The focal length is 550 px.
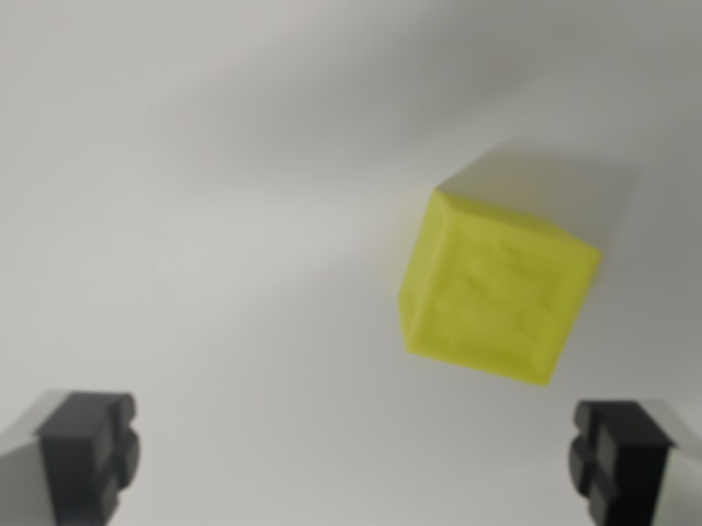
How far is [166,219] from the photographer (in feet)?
0.805

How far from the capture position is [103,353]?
0.264 m

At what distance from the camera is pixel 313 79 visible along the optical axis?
228 mm

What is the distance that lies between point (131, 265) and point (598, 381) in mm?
223

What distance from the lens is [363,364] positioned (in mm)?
264

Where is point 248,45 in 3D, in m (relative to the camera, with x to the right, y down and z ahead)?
(-0.045, -0.088, 0.225)

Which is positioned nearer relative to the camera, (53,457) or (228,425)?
(53,457)

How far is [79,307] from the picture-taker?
0.258m

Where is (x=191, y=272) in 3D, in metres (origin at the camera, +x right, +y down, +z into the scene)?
(-0.076, 0.003, 0.252)

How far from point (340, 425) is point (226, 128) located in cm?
15.0

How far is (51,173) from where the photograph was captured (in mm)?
240

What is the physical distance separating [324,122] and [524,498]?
8.26 inches

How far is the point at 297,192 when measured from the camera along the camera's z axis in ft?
0.791

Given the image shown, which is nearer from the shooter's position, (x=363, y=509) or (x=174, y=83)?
(x=174, y=83)

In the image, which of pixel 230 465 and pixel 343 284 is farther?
pixel 230 465

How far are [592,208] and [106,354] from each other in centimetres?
23.1

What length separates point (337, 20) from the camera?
0.222 metres

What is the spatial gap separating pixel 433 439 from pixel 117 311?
163 mm

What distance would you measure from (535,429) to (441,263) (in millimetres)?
125

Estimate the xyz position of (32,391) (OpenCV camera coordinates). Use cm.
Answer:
(-15.8, 6.1, 27.0)

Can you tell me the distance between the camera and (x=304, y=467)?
28.0cm

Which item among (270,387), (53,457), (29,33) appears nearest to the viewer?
(53,457)

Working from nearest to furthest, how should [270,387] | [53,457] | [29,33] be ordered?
1. [53,457]
2. [29,33]
3. [270,387]
